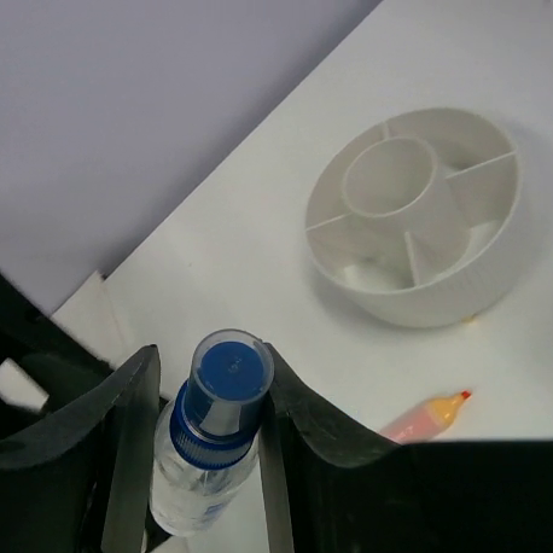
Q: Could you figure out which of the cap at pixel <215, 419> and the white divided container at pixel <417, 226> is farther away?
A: the white divided container
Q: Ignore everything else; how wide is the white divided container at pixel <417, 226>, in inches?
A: ~5.6 in
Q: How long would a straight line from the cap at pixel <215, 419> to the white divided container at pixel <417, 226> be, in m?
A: ~0.226 m
